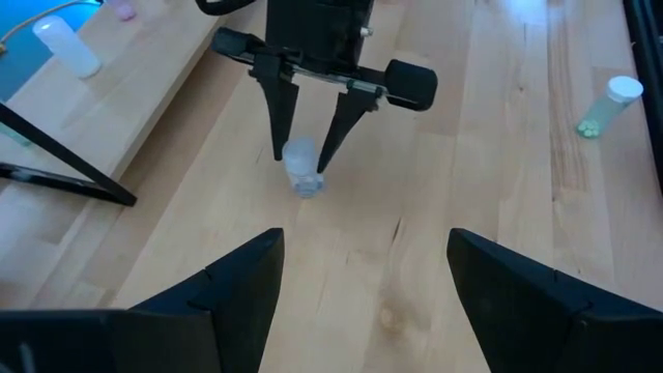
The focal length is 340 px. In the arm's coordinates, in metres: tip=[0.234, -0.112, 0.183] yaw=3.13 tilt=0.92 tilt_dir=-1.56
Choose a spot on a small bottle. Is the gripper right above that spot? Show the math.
Small bottle: pixel (625, 89)
Spot straight below the gripper: (356, 342)
Error right in the image ≈ 0.249 m
Error up in the image ≈ 0.194 m
Image right, in the arm's axes = (cos(yaw), sin(yaw)) = (cos(3.13), sin(3.13)) = (-1.000, 0.012)
Image up, in the arm's axes = (-sin(yaw), cos(yaw)) = (-0.012, -1.000)
Move = error right · image right + error up · image up = 0.249 · (-1.000, 0.012) + 0.194 · (-0.012, -1.000) = (-0.251, -0.191) m
Target = tip + move = (0.234, -0.112) + (-0.251, -0.191) = (-0.017, -0.303) m
Length of the move = √((-0.251)² + (-0.191)²) = 0.315 m
Lined up (within 0.02 m)? 0.315 ≥ 0.02, so no
